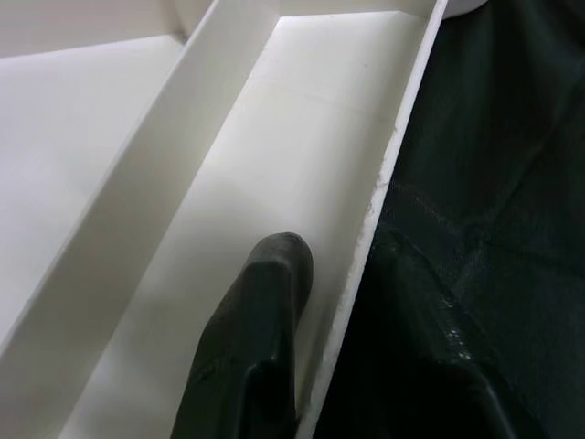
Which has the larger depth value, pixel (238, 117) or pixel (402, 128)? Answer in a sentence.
Checking pixel (238, 117) against pixel (402, 128), the farther from the camera turns out to be pixel (238, 117).
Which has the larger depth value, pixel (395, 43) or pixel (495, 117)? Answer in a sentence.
Checking pixel (395, 43) against pixel (495, 117), the farther from the camera turns out to be pixel (395, 43).
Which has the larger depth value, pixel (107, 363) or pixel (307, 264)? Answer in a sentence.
Checking pixel (107, 363) against pixel (307, 264), the farther from the camera turns out to be pixel (107, 363).
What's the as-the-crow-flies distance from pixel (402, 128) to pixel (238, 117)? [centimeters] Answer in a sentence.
From pixel (402, 128) to pixel (238, 117) it is 8.1 cm.
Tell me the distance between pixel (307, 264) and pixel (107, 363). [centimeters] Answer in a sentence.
The vector from pixel (307, 264) to pixel (107, 363) has a length of 7.7 cm.
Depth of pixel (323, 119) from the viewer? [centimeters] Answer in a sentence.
Pixel (323, 119) appears at a camera distance of 15.0 cm.
